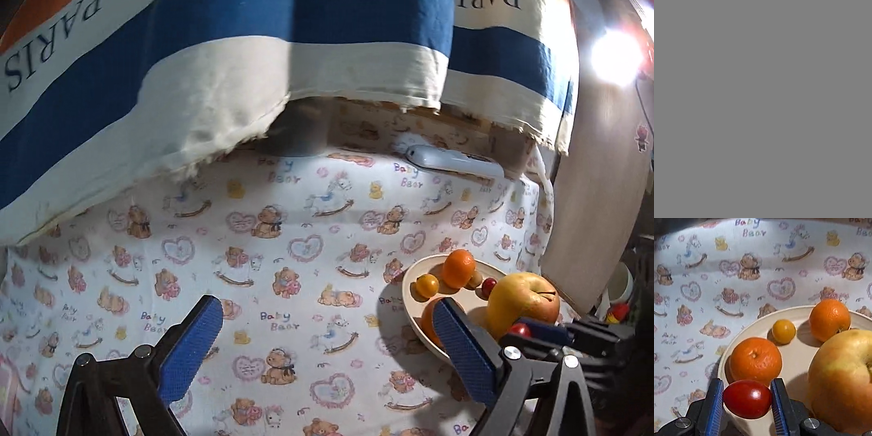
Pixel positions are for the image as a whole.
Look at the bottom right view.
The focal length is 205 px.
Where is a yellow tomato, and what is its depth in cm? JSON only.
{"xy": [784, 331], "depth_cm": 22.9}
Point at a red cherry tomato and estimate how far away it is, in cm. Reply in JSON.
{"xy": [747, 399], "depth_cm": 10.7}
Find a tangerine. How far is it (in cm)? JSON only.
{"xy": [755, 361], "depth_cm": 17.9}
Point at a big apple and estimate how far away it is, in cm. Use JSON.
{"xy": [864, 381], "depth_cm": 10.0}
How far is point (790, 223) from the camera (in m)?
0.201
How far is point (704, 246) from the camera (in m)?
0.239
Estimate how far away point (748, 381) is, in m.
0.117
